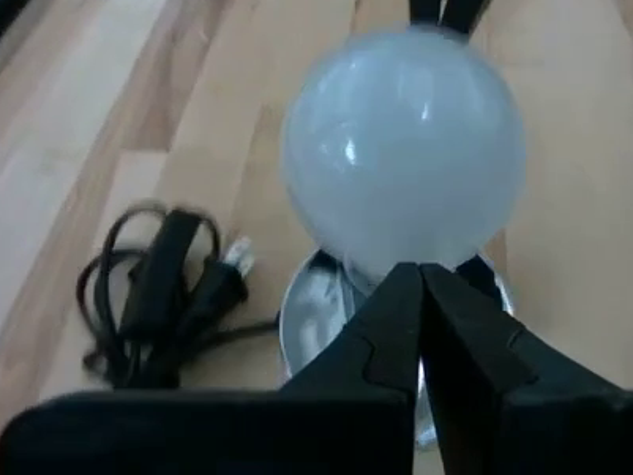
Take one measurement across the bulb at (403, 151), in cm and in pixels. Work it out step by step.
Actual size ≈ 6.3 cm
Endpoints: (282, 174), (521, 130)
Size in pixels = √((521 - 282)² + (174 - 130)²) = 243 px
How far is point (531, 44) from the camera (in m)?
0.328
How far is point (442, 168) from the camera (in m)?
0.118
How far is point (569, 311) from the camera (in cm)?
22.7
